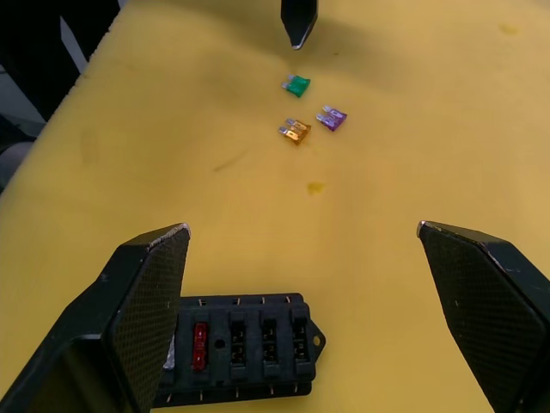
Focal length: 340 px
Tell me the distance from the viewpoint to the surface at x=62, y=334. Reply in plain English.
The z-distance from the camera to the surface at x=62, y=334 is 5.6 cm.
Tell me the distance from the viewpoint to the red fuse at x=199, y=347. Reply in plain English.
The z-distance from the camera to the red fuse at x=199, y=347 is 14.6 cm.
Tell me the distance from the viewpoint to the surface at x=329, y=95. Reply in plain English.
The z-distance from the camera to the surface at x=329, y=95 is 25.8 cm.
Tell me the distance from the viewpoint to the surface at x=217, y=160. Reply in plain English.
The z-distance from the camera to the surface at x=217, y=160 is 22.1 cm.
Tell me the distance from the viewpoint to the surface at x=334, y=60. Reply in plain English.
The z-distance from the camera to the surface at x=334, y=60 is 27.4 cm.
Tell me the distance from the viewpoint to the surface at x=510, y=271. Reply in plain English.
The z-distance from the camera to the surface at x=510, y=271 is 6.7 cm.
